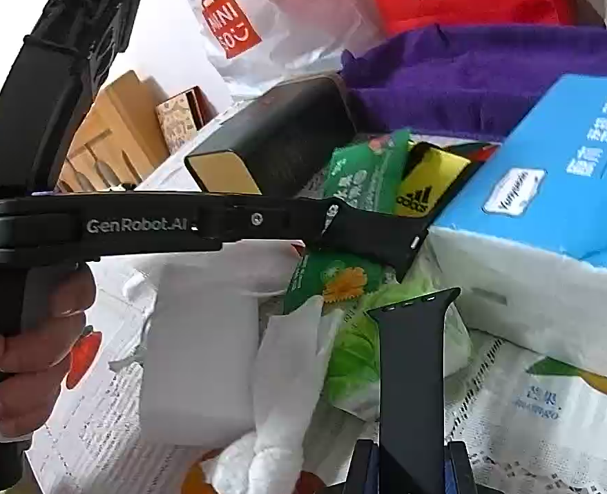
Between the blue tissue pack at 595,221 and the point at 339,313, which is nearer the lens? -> blue tissue pack at 595,221
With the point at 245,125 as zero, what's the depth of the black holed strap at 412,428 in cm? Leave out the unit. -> -20.9
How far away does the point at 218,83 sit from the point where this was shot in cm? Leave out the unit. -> 91.8
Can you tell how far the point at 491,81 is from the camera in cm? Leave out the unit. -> 35.0
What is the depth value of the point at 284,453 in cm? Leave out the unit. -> 13.9
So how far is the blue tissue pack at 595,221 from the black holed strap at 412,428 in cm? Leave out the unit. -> 8.4
